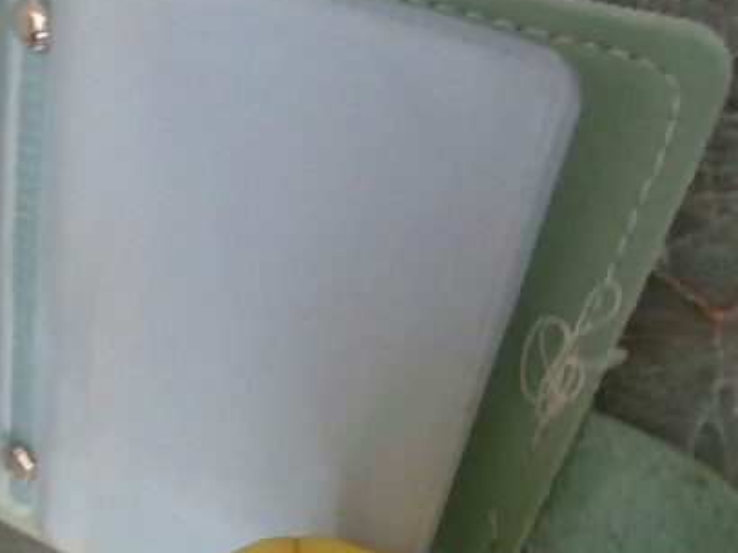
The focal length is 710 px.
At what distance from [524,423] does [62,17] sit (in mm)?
74

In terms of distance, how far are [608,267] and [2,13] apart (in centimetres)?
7.8

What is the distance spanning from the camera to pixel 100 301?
0.310 feet

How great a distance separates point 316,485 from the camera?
9.1 cm

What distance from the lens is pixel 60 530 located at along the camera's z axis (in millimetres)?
114

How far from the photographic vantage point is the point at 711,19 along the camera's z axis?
0.232 ft

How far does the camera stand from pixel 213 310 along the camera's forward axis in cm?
8.8

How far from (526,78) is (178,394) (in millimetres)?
59

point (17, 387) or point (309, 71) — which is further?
point (17, 387)

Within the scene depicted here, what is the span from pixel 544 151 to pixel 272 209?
30 mm

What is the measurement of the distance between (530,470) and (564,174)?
0.116 feet

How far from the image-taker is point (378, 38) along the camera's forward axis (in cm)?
7.1

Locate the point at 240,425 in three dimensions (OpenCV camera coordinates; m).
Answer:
(-0.017, 0.020, 0.092)

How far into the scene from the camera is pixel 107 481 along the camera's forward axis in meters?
0.105

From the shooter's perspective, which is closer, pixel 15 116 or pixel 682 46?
pixel 682 46

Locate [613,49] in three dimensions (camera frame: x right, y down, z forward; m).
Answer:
(0.023, -0.022, 0.071)

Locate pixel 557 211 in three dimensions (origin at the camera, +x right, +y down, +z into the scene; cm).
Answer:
(1.9, -0.7, 7.6)

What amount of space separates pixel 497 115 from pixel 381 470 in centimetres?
4.4

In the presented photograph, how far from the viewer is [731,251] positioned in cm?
7.6

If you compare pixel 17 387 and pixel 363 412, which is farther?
pixel 17 387

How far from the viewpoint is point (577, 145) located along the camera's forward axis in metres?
0.074
